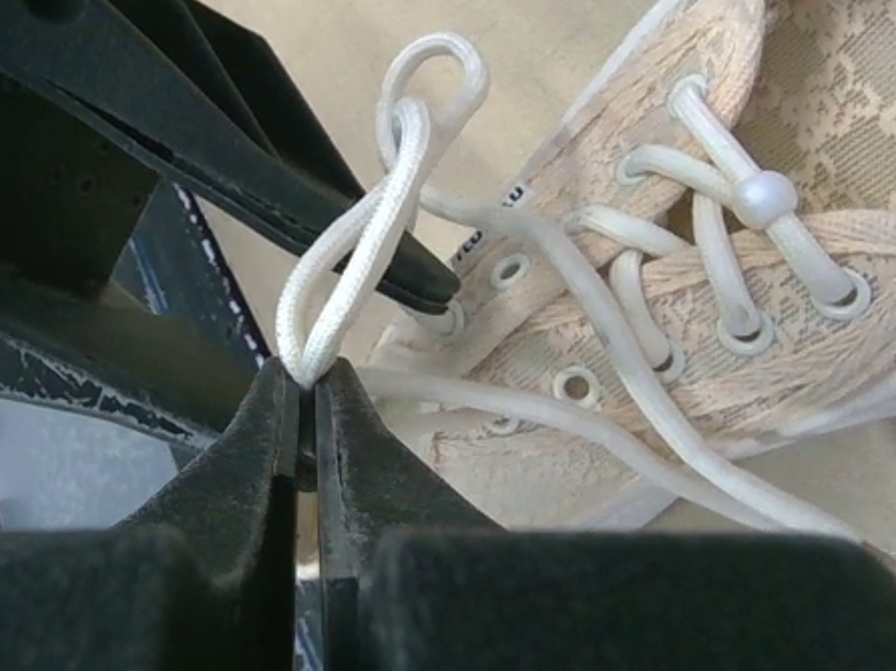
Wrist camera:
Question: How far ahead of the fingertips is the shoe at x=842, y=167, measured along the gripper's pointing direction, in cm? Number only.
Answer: 3

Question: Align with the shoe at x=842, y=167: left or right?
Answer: right

